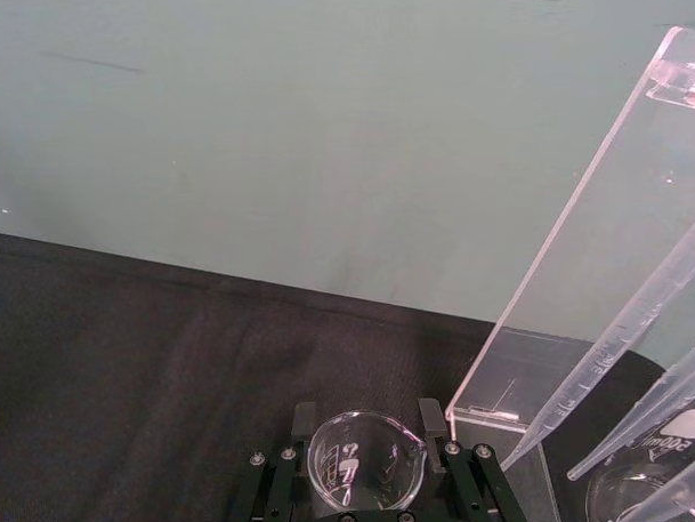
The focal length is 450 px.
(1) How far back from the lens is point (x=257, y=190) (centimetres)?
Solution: I'd say 68.0 centimetres.
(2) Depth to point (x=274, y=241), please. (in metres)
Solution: 0.747 metres, roughly.
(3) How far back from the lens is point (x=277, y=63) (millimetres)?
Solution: It's about 552 millimetres away.
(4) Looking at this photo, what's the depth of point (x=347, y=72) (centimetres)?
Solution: 55.4 centimetres.
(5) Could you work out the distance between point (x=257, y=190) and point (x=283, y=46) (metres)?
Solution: I get 0.215 metres.
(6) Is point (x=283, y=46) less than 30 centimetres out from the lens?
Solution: no
